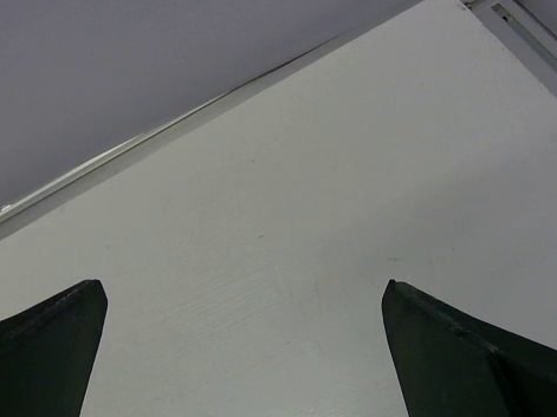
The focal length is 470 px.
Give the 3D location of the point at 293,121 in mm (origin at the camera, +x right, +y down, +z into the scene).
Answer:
(15, -89, 483)

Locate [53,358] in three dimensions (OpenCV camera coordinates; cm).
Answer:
(-5.5, 3.7, 10.9)

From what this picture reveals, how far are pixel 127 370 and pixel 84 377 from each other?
1.042ft

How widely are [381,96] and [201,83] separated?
203 millimetres

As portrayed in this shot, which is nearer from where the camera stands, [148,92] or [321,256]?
[321,256]

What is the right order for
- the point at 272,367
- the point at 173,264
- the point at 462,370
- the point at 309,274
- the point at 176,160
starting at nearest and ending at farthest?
the point at 462,370, the point at 272,367, the point at 309,274, the point at 173,264, the point at 176,160

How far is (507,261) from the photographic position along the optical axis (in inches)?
13.98

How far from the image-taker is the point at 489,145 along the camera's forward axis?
1.320 feet

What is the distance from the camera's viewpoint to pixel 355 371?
354 mm

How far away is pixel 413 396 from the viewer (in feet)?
0.400

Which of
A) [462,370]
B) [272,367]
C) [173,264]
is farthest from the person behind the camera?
[173,264]

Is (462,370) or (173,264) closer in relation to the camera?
(462,370)

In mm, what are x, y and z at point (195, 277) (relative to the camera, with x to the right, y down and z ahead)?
(-79, 65, 438)

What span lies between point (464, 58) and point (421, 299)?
1.281ft

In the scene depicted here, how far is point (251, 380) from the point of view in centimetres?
37.5

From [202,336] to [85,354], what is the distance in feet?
0.945

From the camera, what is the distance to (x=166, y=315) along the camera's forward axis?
0.428m

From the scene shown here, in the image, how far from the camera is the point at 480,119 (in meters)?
0.416

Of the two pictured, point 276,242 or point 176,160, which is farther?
point 176,160

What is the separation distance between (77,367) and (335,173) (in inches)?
13.52

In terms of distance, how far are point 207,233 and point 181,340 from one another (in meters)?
0.106

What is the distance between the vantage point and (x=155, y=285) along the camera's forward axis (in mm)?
448

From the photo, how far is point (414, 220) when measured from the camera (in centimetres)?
39.4
